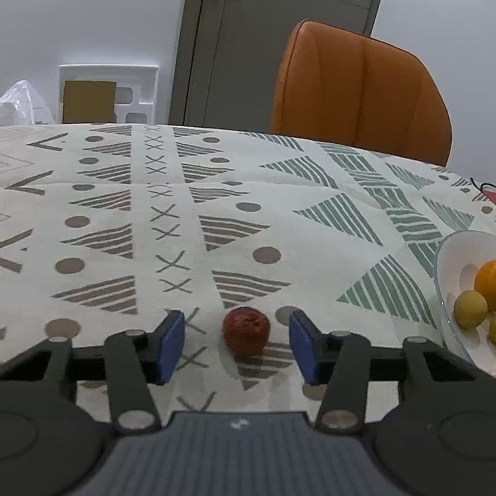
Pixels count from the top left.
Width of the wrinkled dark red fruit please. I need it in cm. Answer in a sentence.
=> Measured across, the wrinkled dark red fruit comes to 2.3 cm.
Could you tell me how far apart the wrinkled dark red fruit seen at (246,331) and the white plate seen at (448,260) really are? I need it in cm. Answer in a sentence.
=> The distance separating the wrinkled dark red fruit and the white plate is roughly 16.0 cm.
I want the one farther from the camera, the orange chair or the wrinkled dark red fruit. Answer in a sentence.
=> Given the orange chair and the wrinkled dark red fruit, the farther one from the lens is the orange chair.
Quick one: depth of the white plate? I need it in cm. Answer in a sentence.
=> From where the picture was taken, the white plate is about 21.8 cm away.
